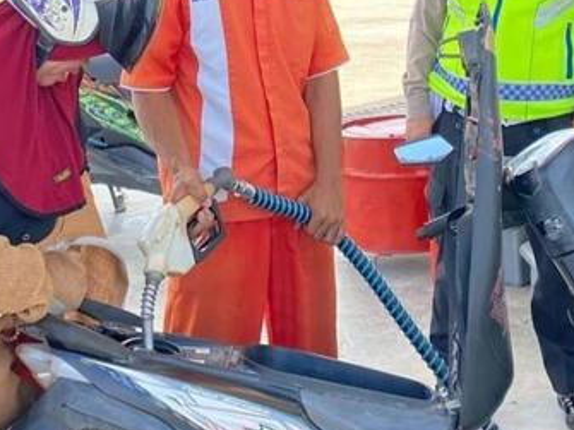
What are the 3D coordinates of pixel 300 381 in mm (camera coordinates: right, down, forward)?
(26, 312, 2773)

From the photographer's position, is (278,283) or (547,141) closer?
(547,141)

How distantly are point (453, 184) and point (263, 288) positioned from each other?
1082 mm

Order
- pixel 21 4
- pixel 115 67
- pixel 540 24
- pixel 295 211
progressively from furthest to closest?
pixel 115 67 → pixel 540 24 → pixel 295 211 → pixel 21 4

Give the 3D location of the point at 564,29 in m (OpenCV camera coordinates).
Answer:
(0.82, -0.55, 4.30)

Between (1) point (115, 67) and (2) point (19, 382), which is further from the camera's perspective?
(1) point (115, 67)

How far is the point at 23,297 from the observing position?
2.57 m

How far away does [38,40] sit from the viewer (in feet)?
8.85

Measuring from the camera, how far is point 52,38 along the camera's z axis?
2.60m

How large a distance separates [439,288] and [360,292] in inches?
63.7

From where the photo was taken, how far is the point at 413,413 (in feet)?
9.06

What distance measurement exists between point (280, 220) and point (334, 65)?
423mm

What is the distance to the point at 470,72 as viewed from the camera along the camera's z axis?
2666 mm

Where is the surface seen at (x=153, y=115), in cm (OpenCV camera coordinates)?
(-31, -23, 345)

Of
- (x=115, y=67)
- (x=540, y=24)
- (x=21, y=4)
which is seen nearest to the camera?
(x=21, y=4)

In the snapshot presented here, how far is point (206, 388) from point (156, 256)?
253 mm

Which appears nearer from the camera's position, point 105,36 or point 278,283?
point 105,36

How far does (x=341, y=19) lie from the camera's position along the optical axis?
1669 centimetres

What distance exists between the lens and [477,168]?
2671mm

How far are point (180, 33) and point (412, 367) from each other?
2.06m

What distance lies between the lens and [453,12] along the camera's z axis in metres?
4.51

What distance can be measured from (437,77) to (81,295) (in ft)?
6.61

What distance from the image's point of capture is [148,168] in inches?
255
